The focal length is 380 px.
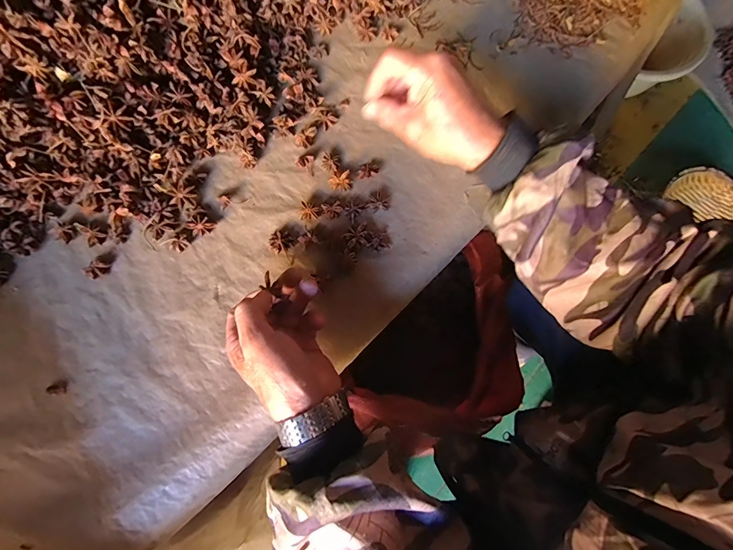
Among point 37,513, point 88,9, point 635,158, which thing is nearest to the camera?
point 37,513

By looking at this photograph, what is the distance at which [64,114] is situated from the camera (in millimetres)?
383

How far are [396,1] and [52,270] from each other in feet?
1.686

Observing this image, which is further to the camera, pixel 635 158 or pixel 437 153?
pixel 635 158

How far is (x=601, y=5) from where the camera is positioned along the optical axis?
50.3 cm

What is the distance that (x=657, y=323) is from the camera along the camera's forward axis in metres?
0.329

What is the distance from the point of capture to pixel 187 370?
373 mm

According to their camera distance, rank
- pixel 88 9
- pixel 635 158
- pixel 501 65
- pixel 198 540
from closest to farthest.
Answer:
pixel 88 9 → pixel 198 540 → pixel 501 65 → pixel 635 158

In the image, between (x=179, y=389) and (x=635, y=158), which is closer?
(x=179, y=389)

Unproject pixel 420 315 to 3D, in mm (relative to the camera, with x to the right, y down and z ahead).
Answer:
(90, 68, 643)

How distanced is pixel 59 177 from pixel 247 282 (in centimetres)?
22.3

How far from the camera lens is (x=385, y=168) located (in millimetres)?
438

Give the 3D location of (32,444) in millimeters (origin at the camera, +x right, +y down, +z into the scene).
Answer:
(-304, 154, 349)

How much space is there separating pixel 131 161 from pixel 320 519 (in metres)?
0.396

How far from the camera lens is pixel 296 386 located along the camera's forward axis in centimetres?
27.4

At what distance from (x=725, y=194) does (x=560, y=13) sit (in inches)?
36.58

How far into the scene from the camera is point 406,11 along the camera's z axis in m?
0.491

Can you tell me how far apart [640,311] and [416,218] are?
22.5cm

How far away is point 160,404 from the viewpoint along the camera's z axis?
0.363 meters

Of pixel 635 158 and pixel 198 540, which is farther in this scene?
pixel 635 158

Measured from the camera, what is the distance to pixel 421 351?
0.605 meters

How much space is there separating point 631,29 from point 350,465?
2.064ft

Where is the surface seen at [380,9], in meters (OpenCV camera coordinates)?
(0.017, -0.333, 0.480)
